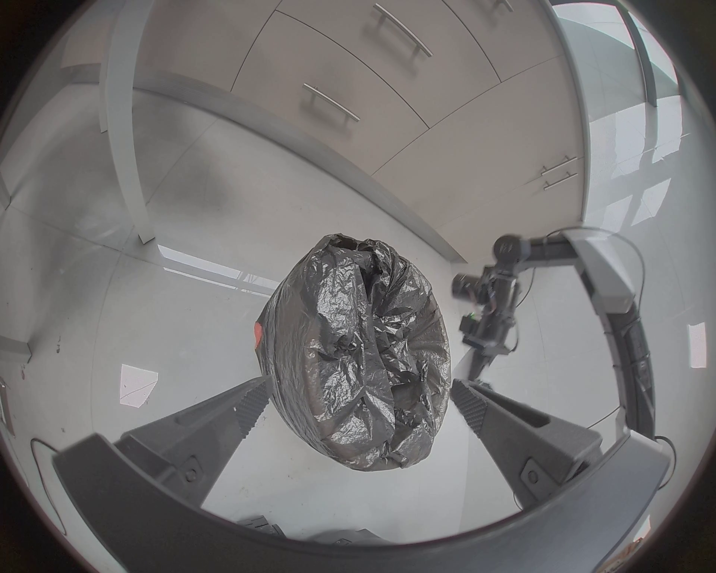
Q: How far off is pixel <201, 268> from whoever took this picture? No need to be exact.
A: 295 millimeters
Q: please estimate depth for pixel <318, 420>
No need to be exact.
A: 116 millimeters
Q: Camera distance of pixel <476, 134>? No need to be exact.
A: 391 millimeters
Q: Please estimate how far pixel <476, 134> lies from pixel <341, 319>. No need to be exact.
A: 607 millimeters
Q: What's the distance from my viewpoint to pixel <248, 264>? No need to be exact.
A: 359 millimeters
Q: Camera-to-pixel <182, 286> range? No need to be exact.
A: 264 millimeters
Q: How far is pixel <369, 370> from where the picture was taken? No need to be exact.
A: 153 millimeters
